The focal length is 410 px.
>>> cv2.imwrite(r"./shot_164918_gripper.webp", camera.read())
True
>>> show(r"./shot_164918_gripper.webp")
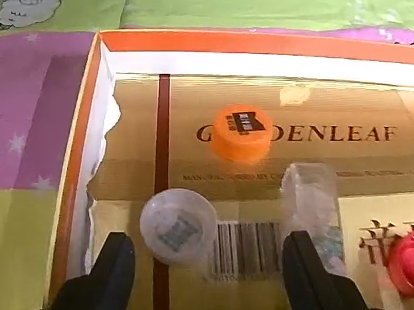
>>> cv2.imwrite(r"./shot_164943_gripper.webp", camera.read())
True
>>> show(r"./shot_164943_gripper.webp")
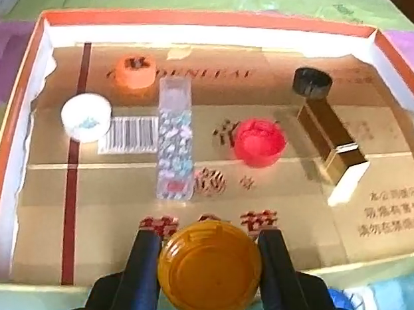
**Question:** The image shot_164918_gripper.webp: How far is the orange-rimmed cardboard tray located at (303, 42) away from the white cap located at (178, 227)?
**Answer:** Somewhere around 128 millimeters.

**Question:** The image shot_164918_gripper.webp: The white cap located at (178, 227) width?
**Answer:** I'd put it at 31 millimeters.

